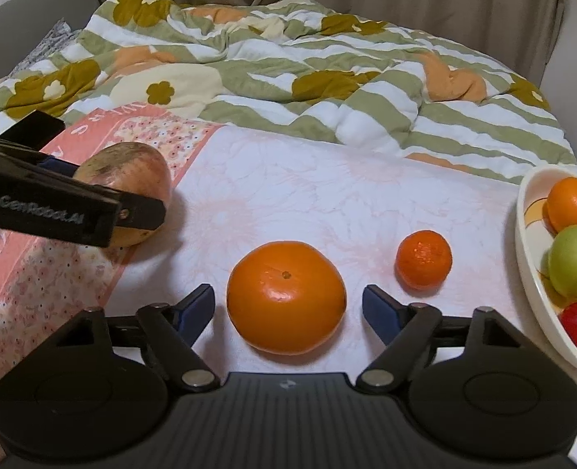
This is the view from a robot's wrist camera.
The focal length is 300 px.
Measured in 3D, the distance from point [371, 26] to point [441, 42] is twenty-seven centimetres.
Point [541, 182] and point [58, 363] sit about thirty-three centimetres from each other.
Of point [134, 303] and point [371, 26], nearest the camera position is point [134, 303].
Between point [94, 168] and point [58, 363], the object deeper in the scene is point [94, 168].
